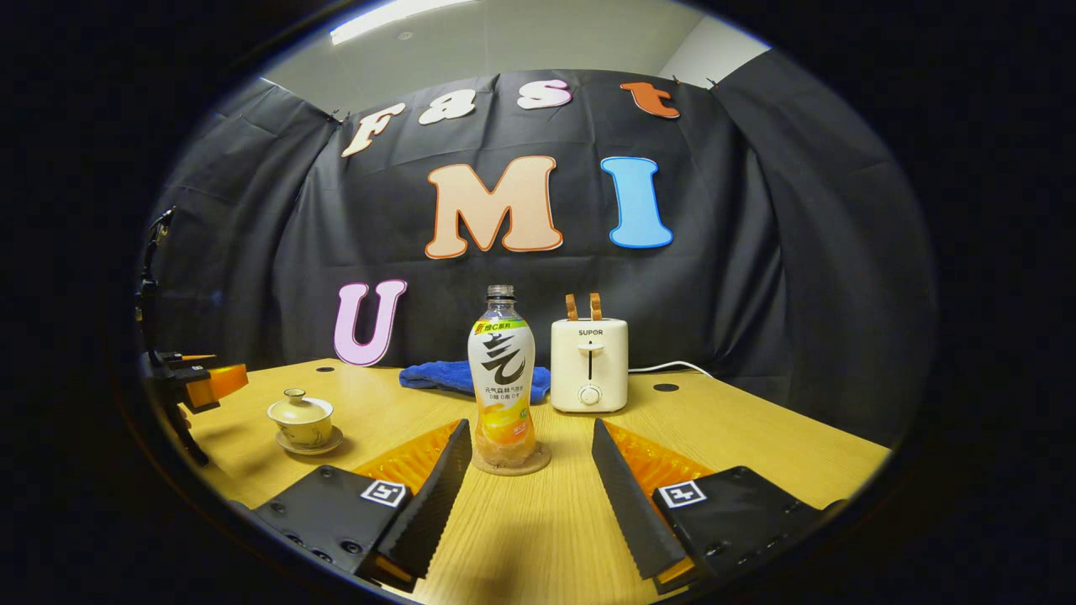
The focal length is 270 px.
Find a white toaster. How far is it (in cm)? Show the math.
Location: (588, 343)
Opposite edges: (551, 365), (627, 365)
Span in pixels = 627 - 551 = 76 px
Real span ~ 12.4 cm
Distance = focal length * real span / span in pixels = 270 * 12.4 / 76 = 44.1 cm
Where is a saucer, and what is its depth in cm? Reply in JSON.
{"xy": [338, 434], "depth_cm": 24.1}
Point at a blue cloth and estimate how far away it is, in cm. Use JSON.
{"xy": [439, 375], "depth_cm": 53.5}
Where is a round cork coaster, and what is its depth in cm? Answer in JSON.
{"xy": [535, 460], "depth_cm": 26.1}
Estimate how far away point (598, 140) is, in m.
0.721
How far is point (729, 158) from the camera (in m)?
0.668
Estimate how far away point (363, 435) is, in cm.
28.5
